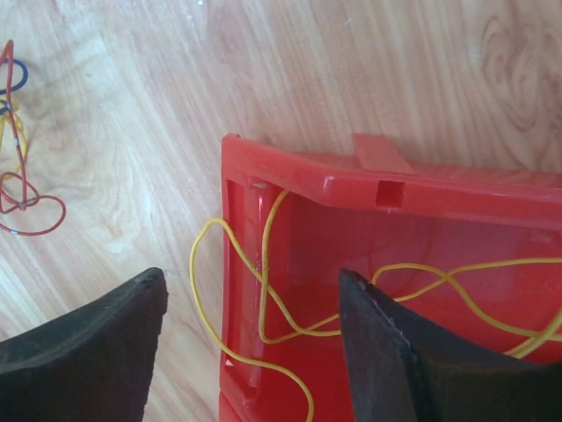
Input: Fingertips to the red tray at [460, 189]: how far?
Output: about 3 inches
